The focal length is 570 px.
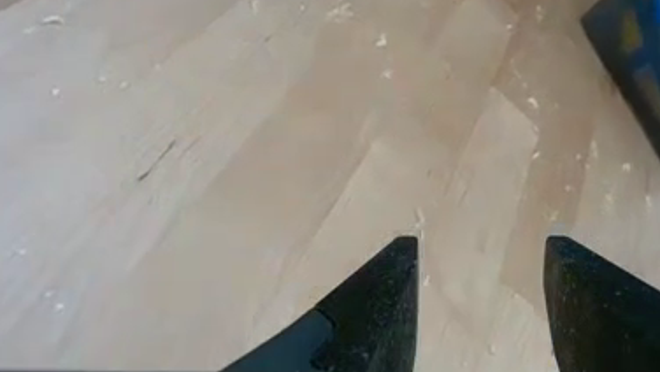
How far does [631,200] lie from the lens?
0.399m

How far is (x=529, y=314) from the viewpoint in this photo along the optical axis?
293mm

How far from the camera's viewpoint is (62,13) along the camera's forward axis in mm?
233

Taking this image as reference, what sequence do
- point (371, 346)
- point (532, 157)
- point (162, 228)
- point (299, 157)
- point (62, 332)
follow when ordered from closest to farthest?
1. point (371, 346)
2. point (62, 332)
3. point (162, 228)
4. point (299, 157)
5. point (532, 157)

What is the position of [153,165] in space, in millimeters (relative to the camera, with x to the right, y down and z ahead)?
(-64, -8, 226)

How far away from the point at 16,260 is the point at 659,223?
410 mm

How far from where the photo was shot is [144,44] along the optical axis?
0.807ft

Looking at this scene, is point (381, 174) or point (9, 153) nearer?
point (9, 153)

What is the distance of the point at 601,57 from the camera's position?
1.565 ft

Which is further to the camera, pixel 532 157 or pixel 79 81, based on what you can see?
pixel 532 157

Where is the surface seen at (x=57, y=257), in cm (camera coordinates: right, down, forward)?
(-8.5, 2.2, 19.7)

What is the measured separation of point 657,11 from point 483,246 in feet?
0.918

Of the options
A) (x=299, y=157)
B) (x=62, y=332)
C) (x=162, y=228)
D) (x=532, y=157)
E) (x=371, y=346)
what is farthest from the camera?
(x=532, y=157)

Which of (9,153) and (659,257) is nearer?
(9,153)

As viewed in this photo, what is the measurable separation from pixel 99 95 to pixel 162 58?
0.032 meters

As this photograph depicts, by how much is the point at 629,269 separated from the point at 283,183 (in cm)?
25.3

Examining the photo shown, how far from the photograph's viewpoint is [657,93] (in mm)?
440

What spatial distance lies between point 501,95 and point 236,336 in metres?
0.241

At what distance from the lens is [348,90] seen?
29.5 cm

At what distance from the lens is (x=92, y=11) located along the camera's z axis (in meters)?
0.240

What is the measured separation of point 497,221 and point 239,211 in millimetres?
150

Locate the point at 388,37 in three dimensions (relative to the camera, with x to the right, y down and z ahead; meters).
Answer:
(0.035, -0.088, 0.331)

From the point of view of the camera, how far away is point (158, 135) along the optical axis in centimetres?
23.2
